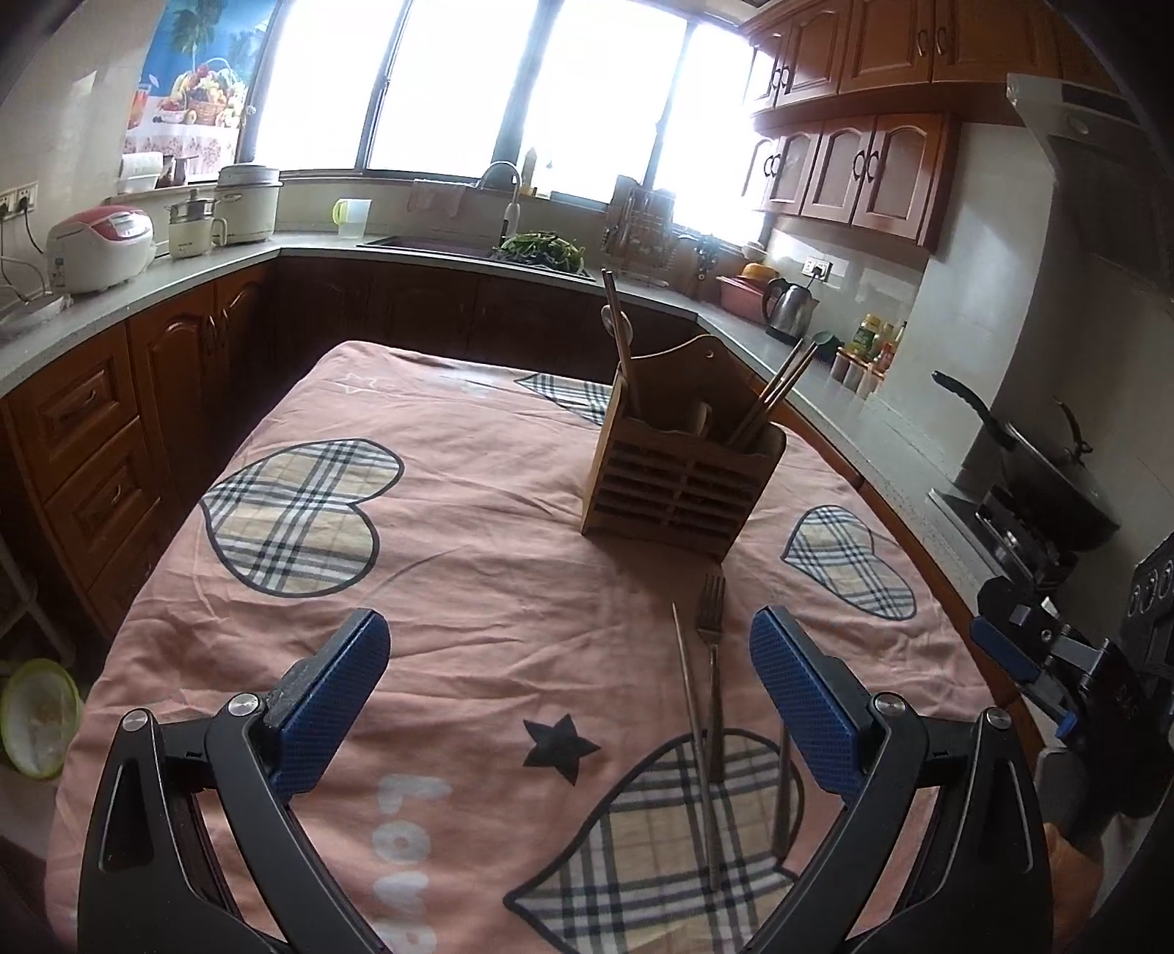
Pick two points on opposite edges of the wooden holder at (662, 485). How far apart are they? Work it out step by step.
Actual size ≈ 18.6 cm
Edges: (664, 543), (719, 340)
Size in pixels = √((719 - 664)² + (543 - 340)²) = 210 px
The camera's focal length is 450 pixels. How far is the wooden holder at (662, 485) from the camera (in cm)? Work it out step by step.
Distance from the camera = focal length · actual size / size in pixels = 450 · 18.6 / 210 = 39.9 cm
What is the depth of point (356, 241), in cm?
130.3
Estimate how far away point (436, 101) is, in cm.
144.9
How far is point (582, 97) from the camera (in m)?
1.496
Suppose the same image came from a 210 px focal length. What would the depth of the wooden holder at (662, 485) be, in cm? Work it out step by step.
Distance from the camera = focal length · actual size / size in pixels = 210 · 18.6 / 210 = 18.6 cm
